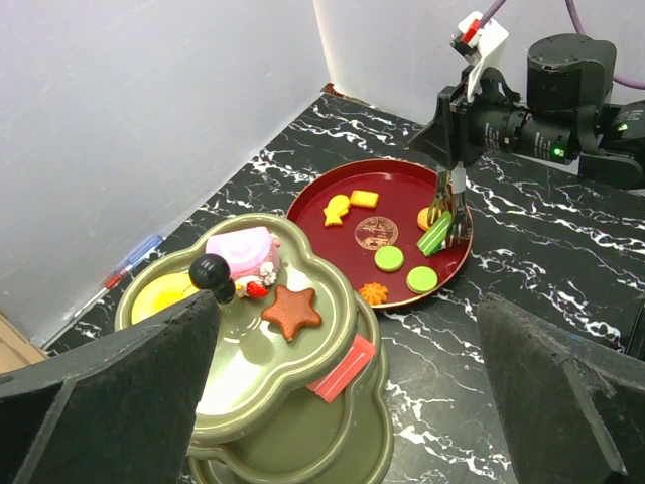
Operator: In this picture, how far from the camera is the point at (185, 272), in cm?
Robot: The point at (185, 272) sits about 39.4 cm away.
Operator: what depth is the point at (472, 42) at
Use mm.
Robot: Estimated at 425 mm.
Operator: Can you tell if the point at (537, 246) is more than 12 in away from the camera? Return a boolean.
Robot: True
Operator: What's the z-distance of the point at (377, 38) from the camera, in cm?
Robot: It's about 83.5 cm away.
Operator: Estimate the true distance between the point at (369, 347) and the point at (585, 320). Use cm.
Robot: They're about 34.9 cm apart.
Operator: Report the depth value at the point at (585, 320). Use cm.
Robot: The point at (585, 320) sits about 57.0 cm away.
